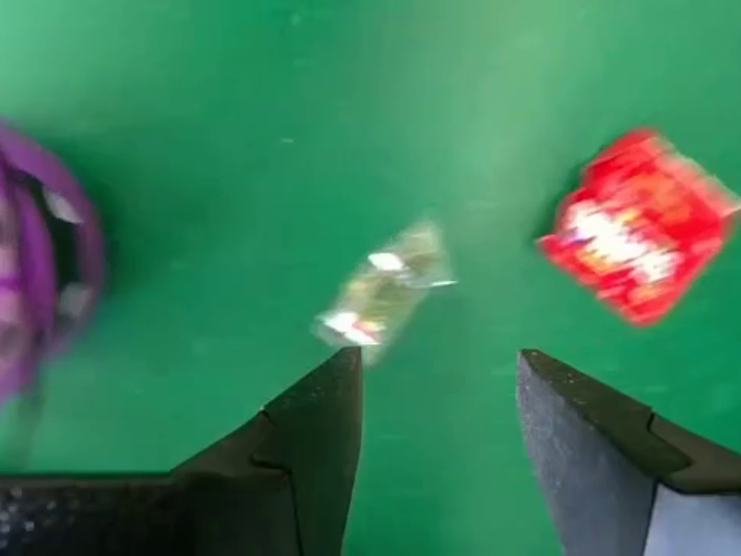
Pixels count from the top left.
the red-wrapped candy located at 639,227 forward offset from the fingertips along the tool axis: 0.135 m.
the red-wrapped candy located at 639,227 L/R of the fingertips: Right.
